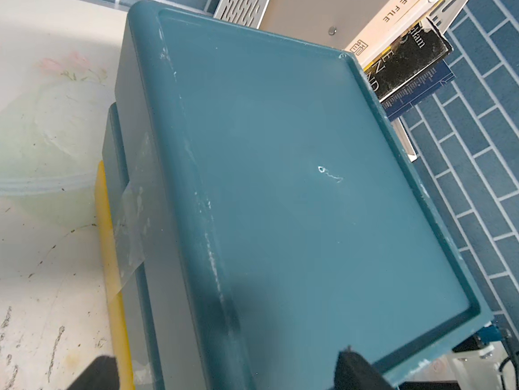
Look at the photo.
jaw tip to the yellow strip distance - 8.0 inches
